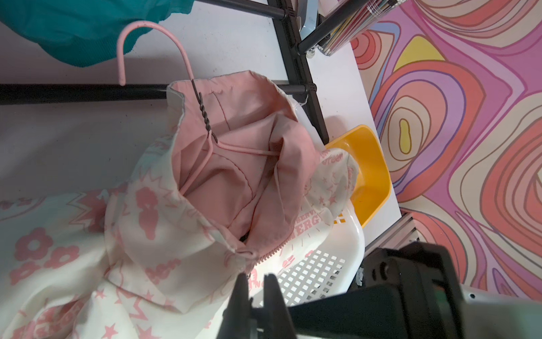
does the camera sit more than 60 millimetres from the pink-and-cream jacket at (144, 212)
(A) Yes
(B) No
(A)
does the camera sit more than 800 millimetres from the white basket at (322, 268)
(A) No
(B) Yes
(A)
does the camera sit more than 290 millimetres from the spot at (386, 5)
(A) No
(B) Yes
(B)
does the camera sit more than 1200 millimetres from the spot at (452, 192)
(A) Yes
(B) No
(B)
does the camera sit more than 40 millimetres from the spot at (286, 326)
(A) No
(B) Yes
(B)
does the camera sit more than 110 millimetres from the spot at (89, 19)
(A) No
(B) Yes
(B)
